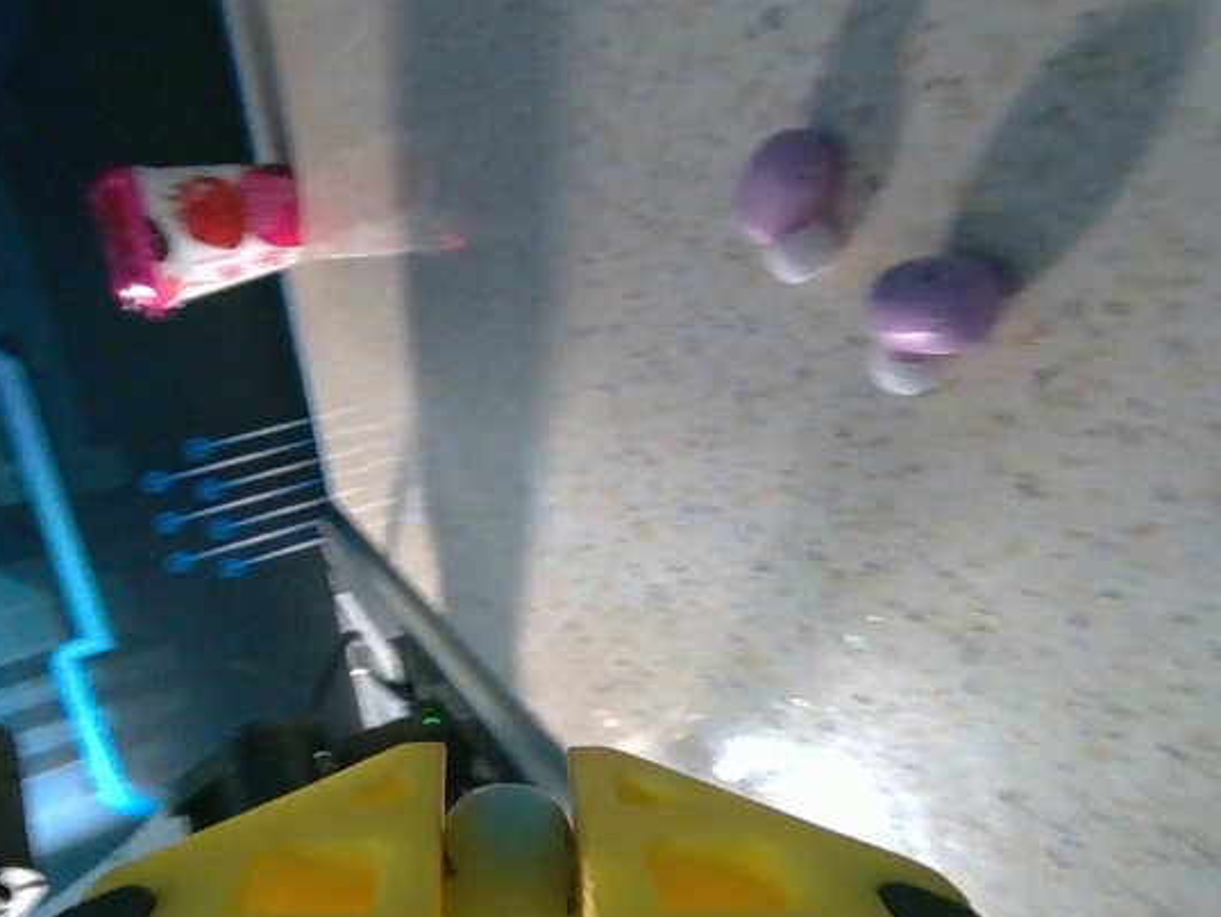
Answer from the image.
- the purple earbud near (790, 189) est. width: 1.7 centimetres
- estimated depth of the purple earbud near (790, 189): 15.8 centimetres
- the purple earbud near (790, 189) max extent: 2.7 centimetres
